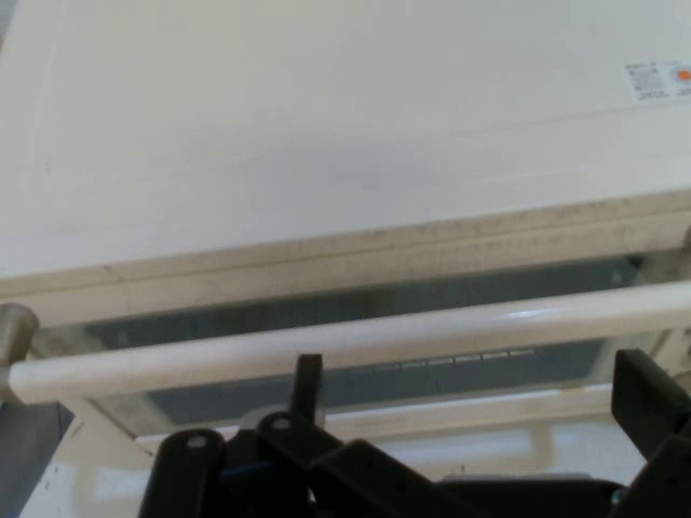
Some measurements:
From the camera, how far is the spot at (635, 165) in mm? Answer in a sentence. The depth is 331 millimeters.
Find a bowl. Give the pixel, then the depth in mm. I'd need a view that shows the bowl, and this one doesn't.
